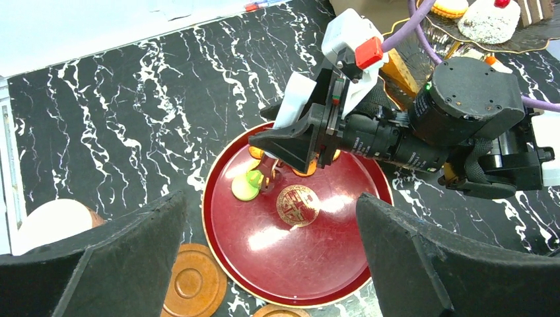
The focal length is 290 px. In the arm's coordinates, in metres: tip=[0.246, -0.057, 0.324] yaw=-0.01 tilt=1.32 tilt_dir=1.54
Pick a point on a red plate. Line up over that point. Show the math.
Red plate: at (317, 264)
Where the gripper would land: (256, 260)
Gap right in the image ≈ 0.092 m
Gap up in the image ≈ -0.004 m
Image right, in the arm's axes = (cos(yaw), sin(yaw)) = (cos(-0.01), sin(-0.01)) = (1.000, -0.010)
Image up, in the arm's axes = (-sin(yaw), cos(yaw)) = (0.010, 1.000)
Move = gap right × image right + gap up × image up = 0.092 × (1.000, -0.010) + (-0.004) × (0.010, 1.000) = (0.092, -0.005) m
New position = tip + move = (0.246, -0.057) + (0.092, -0.005) = (0.338, -0.062) m
Distance to move = √(0.092² + (-0.005)²) = 0.092 m
Lined up already (within 0.02 m)? 0.092 ≥ 0.02, so no
